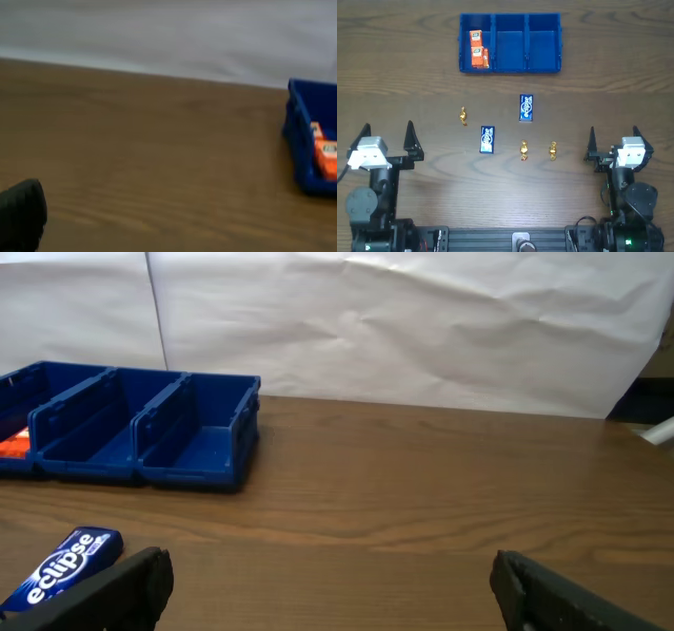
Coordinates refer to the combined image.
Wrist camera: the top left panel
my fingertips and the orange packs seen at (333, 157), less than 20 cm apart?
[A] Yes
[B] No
B
